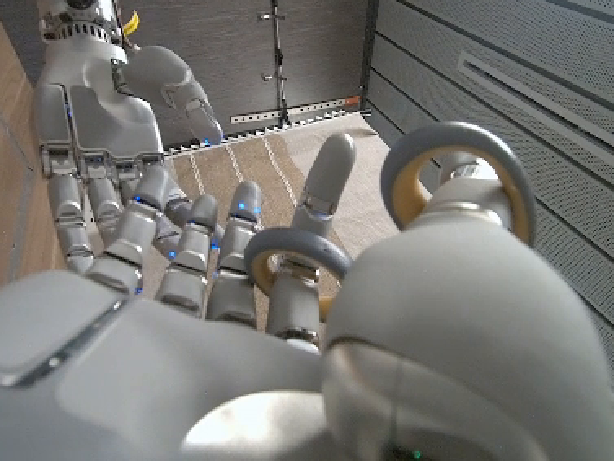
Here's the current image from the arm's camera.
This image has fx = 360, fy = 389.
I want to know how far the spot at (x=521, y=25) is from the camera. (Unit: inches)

The spot at (x=521, y=25) has a depth from the camera of 54.9 in.

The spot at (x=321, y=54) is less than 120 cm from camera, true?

No.

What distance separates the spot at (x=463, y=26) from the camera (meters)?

The spot at (x=463, y=26) lies at roughly 1.647 m from the camera.

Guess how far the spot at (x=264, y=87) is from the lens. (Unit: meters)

The distance from the camera to the spot at (x=264, y=87) is 2.178 m.

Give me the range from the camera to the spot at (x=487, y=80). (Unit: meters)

The range from the camera to the spot at (x=487, y=80) is 1.595 m.

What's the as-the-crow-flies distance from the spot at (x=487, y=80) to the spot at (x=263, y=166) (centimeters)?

The segment joining the spot at (x=487, y=80) and the spot at (x=263, y=166) has a length of 115.1 cm.

